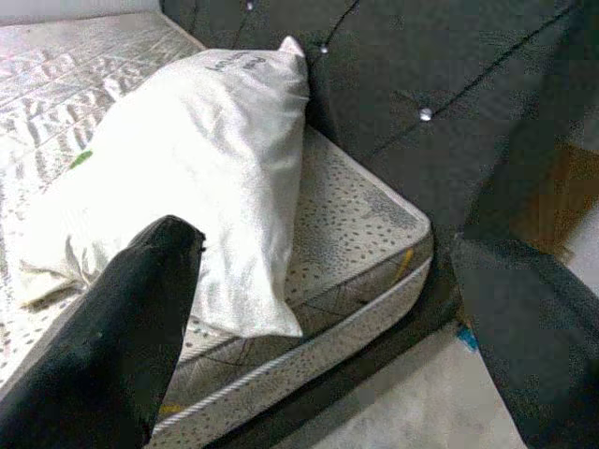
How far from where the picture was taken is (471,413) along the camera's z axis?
809 millimetres

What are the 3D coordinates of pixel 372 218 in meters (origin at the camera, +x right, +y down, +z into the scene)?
(0.123, -0.006, 0.633)

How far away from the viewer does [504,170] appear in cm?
53.2

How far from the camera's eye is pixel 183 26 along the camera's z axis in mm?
1219

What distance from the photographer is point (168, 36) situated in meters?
1.20

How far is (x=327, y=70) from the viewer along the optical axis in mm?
723

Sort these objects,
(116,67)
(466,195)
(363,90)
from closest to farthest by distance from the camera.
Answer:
(466,195) → (363,90) → (116,67)

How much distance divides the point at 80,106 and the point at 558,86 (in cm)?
90.4

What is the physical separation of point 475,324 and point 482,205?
538mm

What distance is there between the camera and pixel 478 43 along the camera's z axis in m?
0.47

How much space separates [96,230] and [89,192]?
0.167ft

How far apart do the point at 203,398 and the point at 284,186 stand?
278 millimetres

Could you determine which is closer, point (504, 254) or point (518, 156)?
point (504, 254)

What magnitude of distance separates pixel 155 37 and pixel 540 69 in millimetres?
1113

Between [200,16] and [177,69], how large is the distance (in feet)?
1.90

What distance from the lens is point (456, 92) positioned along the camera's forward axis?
51.7 cm

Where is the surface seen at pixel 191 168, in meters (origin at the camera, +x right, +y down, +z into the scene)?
(-0.126, -0.062, 0.447)

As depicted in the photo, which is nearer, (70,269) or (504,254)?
(504,254)

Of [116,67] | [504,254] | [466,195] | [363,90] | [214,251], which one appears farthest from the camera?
[116,67]

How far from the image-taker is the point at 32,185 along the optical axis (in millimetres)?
648

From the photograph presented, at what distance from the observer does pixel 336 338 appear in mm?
575

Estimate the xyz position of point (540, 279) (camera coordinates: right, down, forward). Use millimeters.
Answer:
(45, 11, 70)
